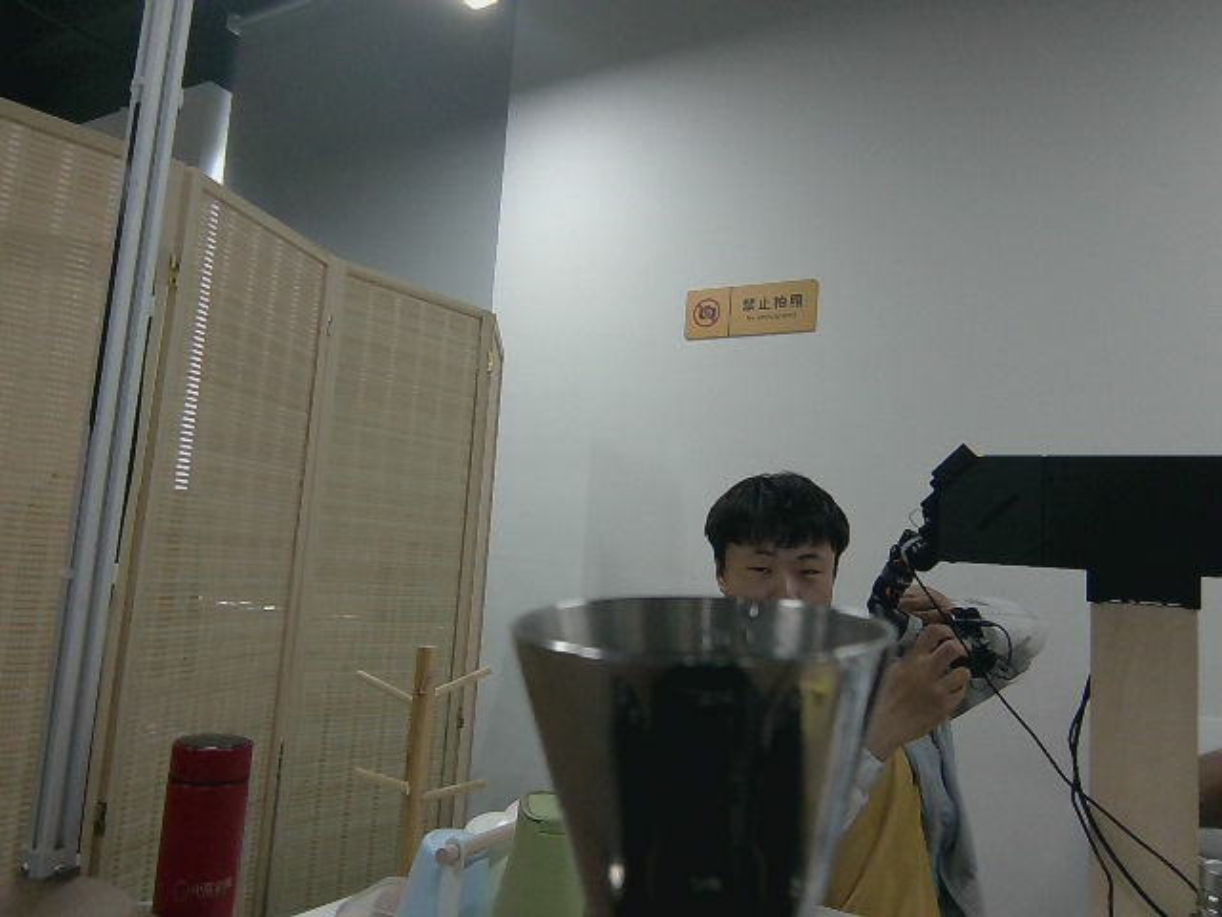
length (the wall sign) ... 0.38 m
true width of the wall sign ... 0.15 m
